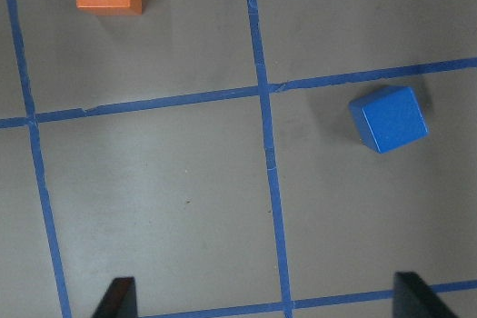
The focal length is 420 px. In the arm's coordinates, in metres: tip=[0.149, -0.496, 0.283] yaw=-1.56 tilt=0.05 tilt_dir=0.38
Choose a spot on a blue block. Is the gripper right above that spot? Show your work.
Blue block: pixel (389, 120)
Where the gripper would land: (248, 169)
Offset right in the image: about 0.130 m
Offset up in the image: about 0.052 m
Image right, in the arm's axes = (cos(yaw), sin(yaw)) = (cos(-1.56), sin(-1.56)) = (0.011, -1.000)
Image up, in the arm's axes = (-sin(yaw), cos(yaw)) = (1.000, 0.011)
Move = offset right * image right + offset up * image up = 0.130 * (0.011, -1.000) + 0.052 * (1.000, 0.011) = (0.053, -0.129) m
Goal = tip + move = (0.149, -0.496) + (0.053, -0.129) = (0.202, -0.625) m
Distance to move = sqrt(0.053^2 + (-0.129)^2) = 0.139 m
Lined up (within 0.02 m)? 0.139 >= 0.02, so no
